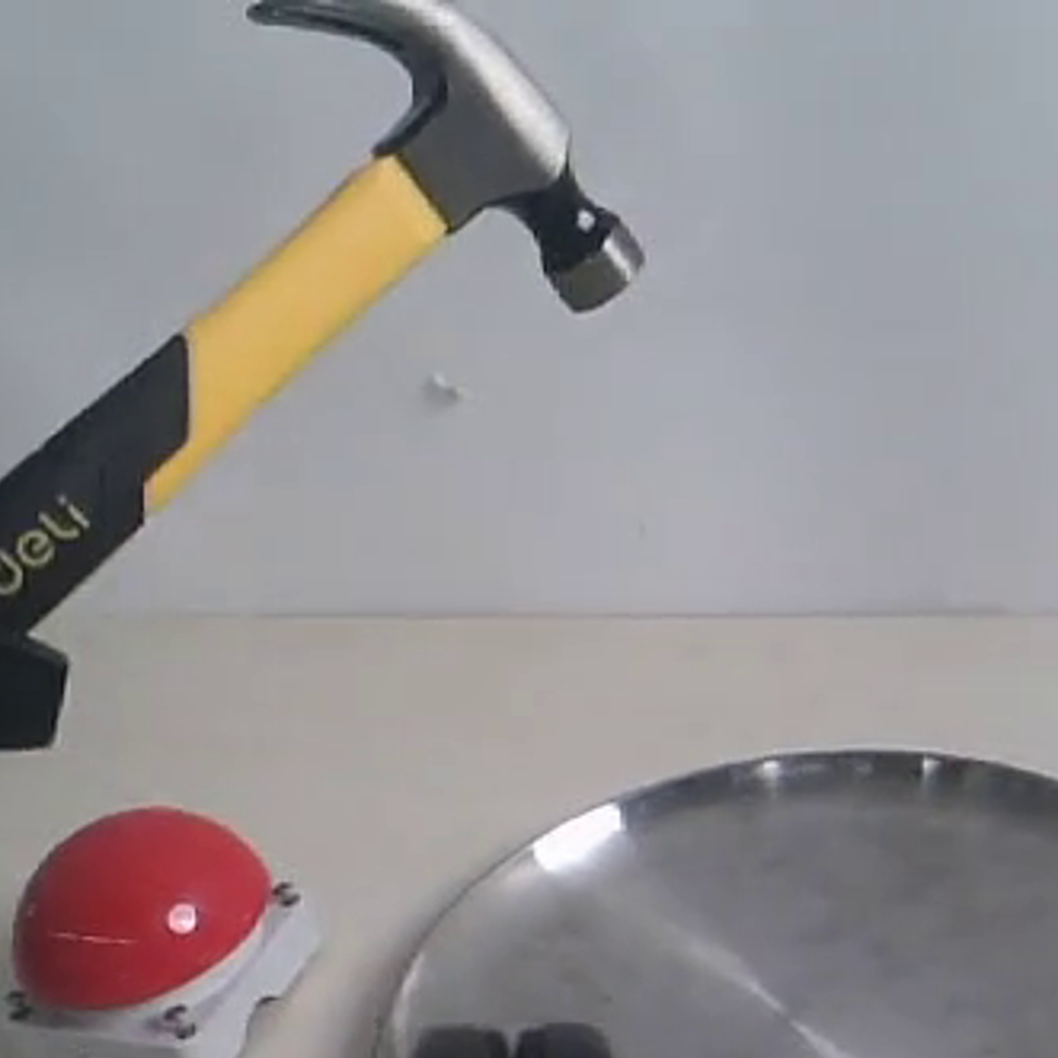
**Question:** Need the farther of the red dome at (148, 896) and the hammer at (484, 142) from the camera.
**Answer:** The red dome, I'd say.

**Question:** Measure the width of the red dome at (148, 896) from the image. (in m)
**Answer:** Probably around 0.090 m.

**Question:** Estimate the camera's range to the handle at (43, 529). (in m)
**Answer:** Its depth is about 0.338 m.

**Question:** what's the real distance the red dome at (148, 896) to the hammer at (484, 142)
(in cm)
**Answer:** Around 28.4 cm.

